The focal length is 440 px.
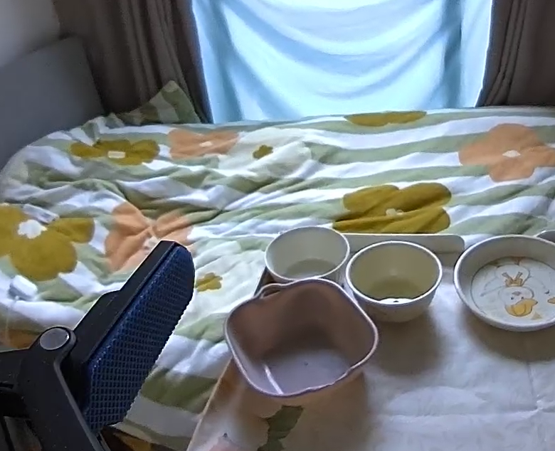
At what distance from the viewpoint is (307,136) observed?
1.30 meters

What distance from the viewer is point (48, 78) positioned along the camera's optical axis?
138.0cm

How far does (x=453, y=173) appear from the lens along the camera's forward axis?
1067 mm

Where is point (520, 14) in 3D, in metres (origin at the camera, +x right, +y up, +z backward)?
(0.815, 0.704, -1.202)

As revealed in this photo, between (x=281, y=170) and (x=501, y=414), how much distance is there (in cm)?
92.5

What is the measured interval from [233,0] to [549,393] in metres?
1.64

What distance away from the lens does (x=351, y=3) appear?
4.818 ft

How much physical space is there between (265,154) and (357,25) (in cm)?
67.9

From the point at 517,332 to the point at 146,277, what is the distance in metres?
0.48

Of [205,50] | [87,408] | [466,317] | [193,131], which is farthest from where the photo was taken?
[205,50]

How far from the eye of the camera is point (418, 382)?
0.44 m

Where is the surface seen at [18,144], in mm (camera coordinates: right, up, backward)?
(-843, 198, -1221)

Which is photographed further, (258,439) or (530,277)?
(530,277)

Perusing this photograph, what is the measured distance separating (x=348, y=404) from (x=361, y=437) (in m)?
0.04

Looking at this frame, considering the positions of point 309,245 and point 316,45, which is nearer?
point 309,245

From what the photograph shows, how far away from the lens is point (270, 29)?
158.8cm

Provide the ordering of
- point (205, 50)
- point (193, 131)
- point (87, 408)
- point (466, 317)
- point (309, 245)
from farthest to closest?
point (205, 50) > point (193, 131) > point (309, 245) > point (466, 317) > point (87, 408)

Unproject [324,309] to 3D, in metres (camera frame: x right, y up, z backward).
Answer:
(0.051, -0.097, -0.499)

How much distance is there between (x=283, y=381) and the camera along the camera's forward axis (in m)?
0.48

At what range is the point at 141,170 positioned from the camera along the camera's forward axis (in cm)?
120.6

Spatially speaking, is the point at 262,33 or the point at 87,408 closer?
the point at 87,408

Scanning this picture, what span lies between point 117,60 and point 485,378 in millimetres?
1721

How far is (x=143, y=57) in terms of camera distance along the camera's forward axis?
162.4cm
